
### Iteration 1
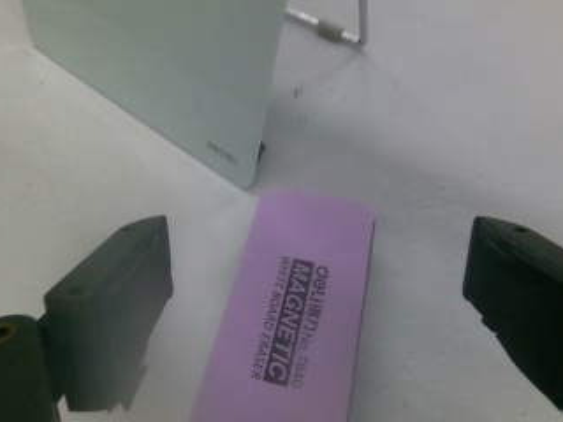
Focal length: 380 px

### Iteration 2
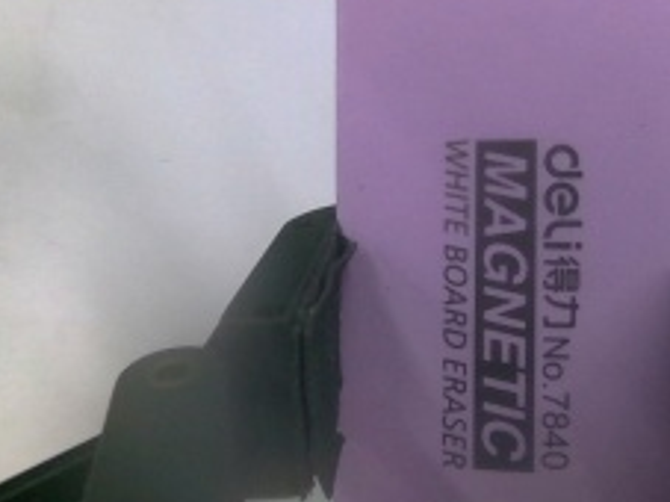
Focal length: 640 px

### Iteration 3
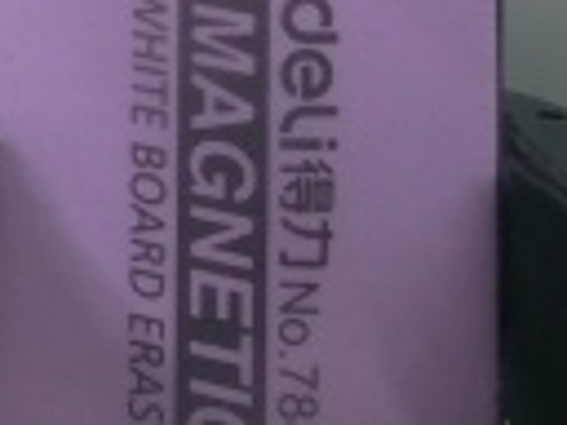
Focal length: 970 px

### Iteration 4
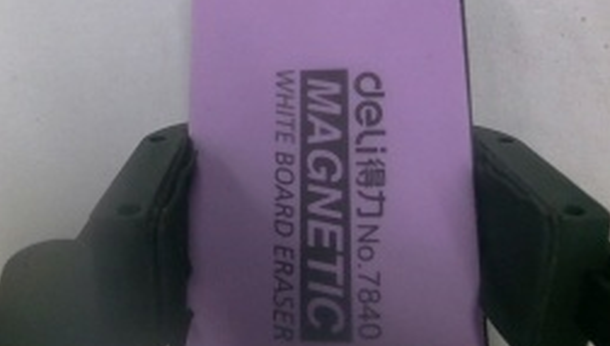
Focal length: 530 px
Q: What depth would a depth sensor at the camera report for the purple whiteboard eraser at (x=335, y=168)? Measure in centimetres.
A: Somewhere near 8.3 centimetres.
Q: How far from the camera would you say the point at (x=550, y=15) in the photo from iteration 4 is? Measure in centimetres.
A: 12.5 centimetres, roughly.
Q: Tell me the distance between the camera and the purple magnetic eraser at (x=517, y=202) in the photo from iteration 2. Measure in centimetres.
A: It's 8.1 centimetres away.
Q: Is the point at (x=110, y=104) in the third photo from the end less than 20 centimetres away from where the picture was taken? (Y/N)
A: N
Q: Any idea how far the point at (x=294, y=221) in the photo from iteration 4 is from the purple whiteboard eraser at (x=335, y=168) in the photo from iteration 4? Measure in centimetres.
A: 1.1 centimetres
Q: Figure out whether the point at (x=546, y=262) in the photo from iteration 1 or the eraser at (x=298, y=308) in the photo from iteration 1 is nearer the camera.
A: The point at (x=546, y=262) in the photo from iteration 1, it seems.
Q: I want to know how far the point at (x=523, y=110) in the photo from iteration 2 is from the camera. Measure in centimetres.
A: Roughly 8.0 centimetres.
